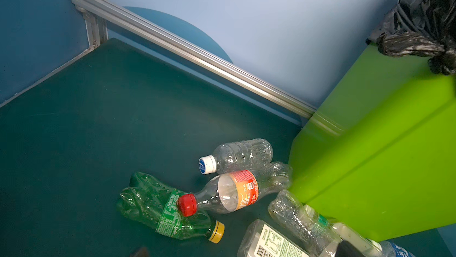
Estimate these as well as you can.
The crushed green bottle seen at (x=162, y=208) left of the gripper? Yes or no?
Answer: yes
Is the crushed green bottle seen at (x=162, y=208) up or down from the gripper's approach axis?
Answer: down
